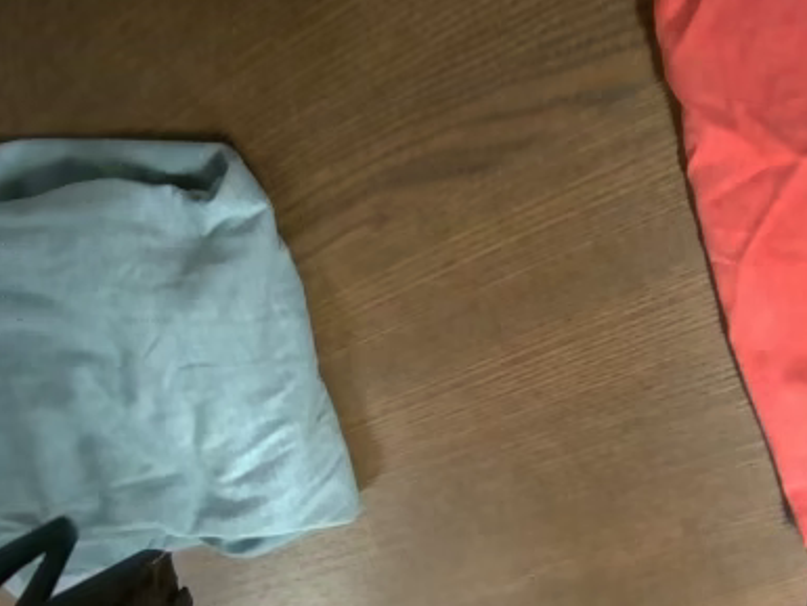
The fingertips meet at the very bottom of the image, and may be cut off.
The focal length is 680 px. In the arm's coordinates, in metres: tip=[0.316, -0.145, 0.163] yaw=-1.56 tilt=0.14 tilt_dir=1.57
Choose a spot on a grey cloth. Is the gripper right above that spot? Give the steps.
Grey cloth: pixel (74, 349)
Going straight down, the gripper lands at: (565, 242)
Offset right in the picture: about -0.203 m
Offset up in the picture: about -0.051 m
Picture right, in the arm's axes = (cos(yaw), sin(yaw)) = (cos(-1.56), sin(-1.56)) = (0.011, -1.000)
Picture up, in the arm's axes = (-sin(yaw), cos(yaw)) = (1.000, 0.011)
Move = offset right * picture right + offset up * picture up = -0.203 * (0.011, -1.000) + (-0.051) * (1.000, 0.011) = (-0.053, 0.202) m
Target = tip + move = (0.316, -0.145) + (-0.053, 0.202) = (0.263, 0.057) m
Length of the move = sqrt((-0.053)^2 + 0.202^2) = 0.209 m
Lined up (within 0.02 m)? 0.209 >= 0.02, so no
